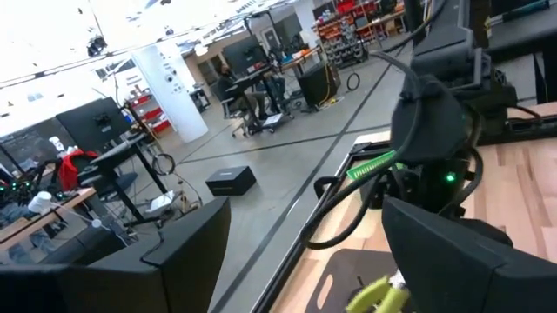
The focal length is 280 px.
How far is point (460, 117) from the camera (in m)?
0.206
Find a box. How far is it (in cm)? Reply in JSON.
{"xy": [231, 181], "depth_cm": 299.6}
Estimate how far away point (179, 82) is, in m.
4.647
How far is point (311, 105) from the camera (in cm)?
437.3
